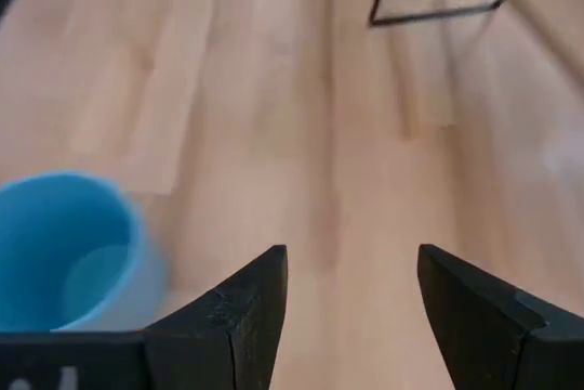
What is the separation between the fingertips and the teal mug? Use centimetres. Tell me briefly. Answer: Distance from the fingertips to the teal mug: 23 centimeters.
